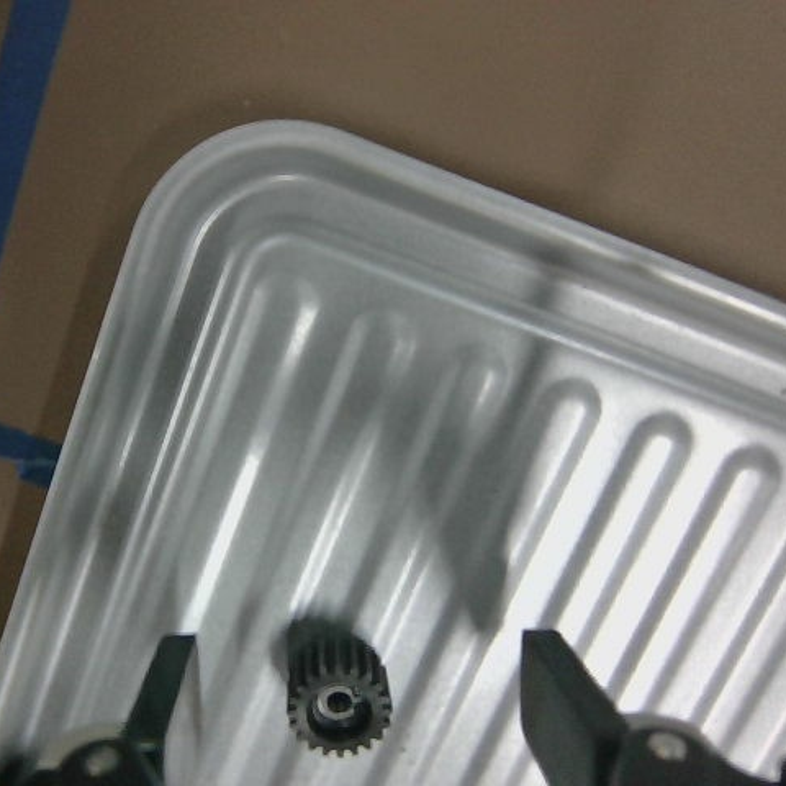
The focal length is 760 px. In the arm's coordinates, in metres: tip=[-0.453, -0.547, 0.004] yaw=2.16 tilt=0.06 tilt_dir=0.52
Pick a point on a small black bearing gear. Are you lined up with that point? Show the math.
Small black bearing gear: at (339, 704)
Where the gripper would land: (359, 672)
Error right in the image ≈ -0.004 m
Error up in the image ≈ -0.004 m
Image right, in the arm's axes = (cos(yaw), sin(yaw)) = (cos(2.16), sin(2.16)) = (-0.556, 0.831)
Image up, in the arm's axes = (-sin(yaw), cos(yaw)) = (-0.831, -0.556)
Move = error right × image right + error up × image up = -0.004 × (-0.556, 0.831) + (-0.004) × (-0.831, -0.556) = (0.006, -0.001) m
Target = tip + move = (-0.453, -0.547) + (0.006, -0.001) = (-0.447, -0.548) m
Distance to move = √(0.006² + (-0.001)²) = 0.006 m
Lined up (within 0.02 m)? 0.006 < 0.02, so yes
